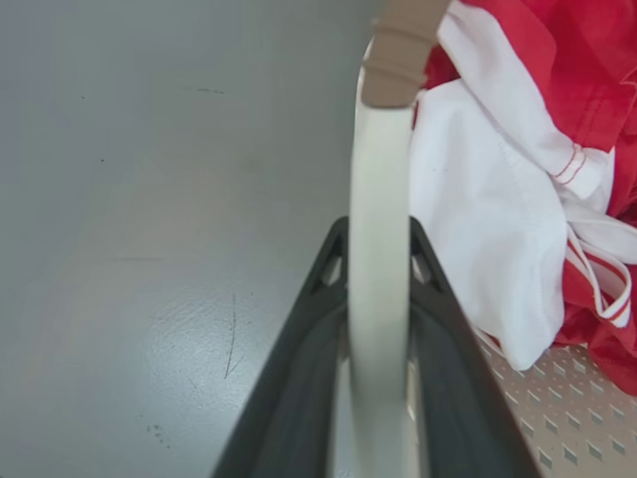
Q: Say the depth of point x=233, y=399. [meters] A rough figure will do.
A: 0.27 meters
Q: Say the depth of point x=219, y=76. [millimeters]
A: 216 millimeters
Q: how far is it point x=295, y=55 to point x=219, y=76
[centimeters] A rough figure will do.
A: 4 centimeters
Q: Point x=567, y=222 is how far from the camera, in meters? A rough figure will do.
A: 0.16 meters
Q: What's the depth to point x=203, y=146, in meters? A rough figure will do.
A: 0.23 meters
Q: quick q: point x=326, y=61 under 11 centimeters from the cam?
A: no
